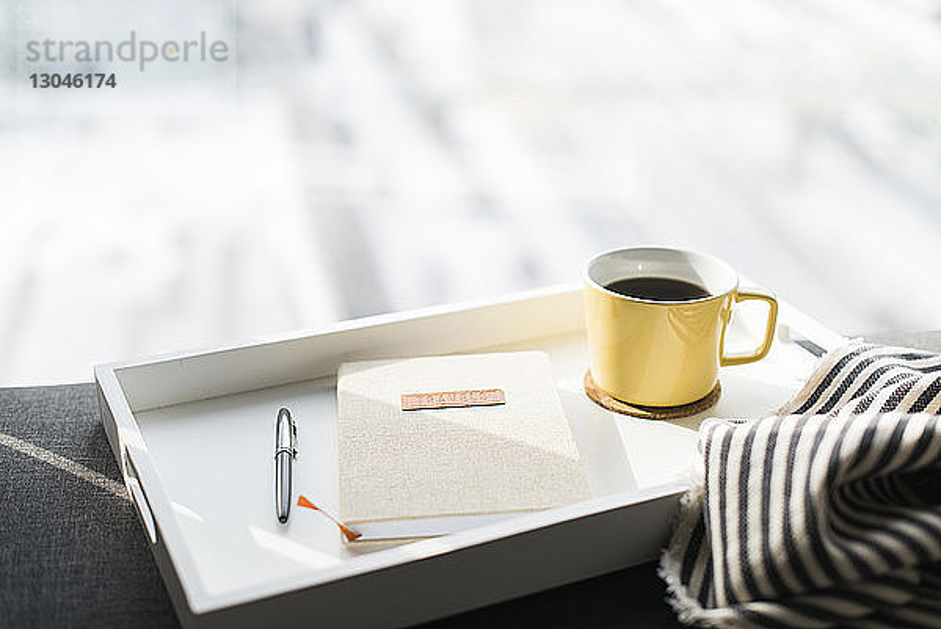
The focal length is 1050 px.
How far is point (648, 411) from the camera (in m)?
0.792
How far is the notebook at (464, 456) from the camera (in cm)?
71.7
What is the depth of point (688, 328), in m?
0.786
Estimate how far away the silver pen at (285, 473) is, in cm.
71.1
